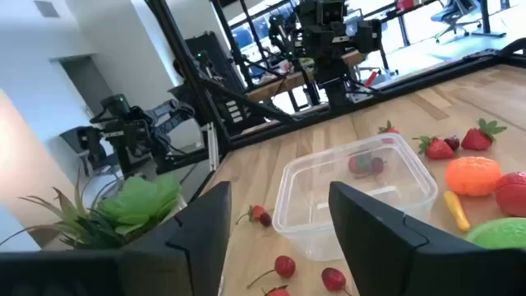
The side-to-side move that centers the gripper on the red round fruit @ column 510, row 191 is 22.1 centimetres to the right.
The along-axis distance from the fingertips to the produce @ column 479, row 139 works out to 25.1 centimetres.
To line up with the produce @ column 479, row 139, the gripper must shift right.
